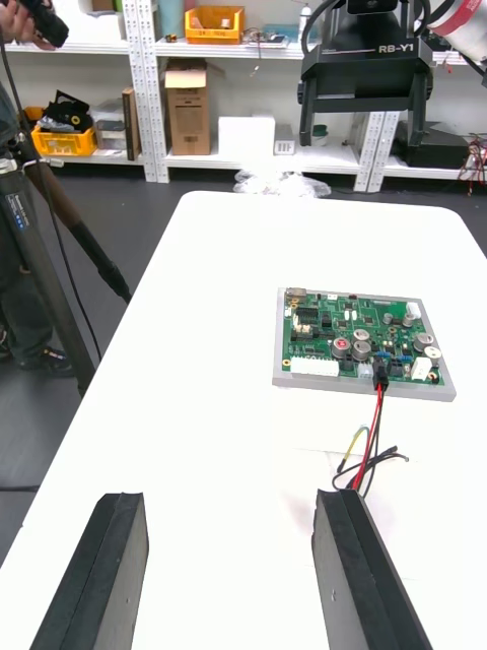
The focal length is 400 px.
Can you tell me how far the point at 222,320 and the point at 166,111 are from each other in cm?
223.7

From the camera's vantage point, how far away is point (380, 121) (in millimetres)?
2341

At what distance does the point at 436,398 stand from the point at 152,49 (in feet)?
7.933

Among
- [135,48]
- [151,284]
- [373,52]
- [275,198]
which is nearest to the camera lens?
[373,52]

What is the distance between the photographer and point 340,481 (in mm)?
506

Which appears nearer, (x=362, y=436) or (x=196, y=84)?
(x=362, y=436)

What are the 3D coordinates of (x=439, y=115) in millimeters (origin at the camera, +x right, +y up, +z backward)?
(1290, 1348, -2546)

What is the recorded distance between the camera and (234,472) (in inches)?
20.40

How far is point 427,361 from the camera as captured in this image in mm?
433

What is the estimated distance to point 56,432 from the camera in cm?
130.9

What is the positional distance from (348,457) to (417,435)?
114mm

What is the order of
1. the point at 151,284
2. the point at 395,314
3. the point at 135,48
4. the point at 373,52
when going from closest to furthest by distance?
the point at 373,52 < the point at 395,314 < the point at 151,284 < the point at 135,48

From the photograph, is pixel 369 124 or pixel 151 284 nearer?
pixel 151 284

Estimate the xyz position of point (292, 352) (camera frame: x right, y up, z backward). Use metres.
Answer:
(0.062, -0.035, -0.471)

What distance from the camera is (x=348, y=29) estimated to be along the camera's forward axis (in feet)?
1.275

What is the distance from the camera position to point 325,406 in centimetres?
59.8

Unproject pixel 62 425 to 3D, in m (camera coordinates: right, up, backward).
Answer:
(-0.597, -0.341, -1.329)

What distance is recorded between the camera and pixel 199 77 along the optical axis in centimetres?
230.8

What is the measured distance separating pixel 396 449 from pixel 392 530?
0.346 ft

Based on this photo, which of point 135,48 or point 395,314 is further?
point 135,48

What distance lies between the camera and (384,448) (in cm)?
54.3

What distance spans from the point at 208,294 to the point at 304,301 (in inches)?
11.44

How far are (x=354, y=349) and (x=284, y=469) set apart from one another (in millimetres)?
189
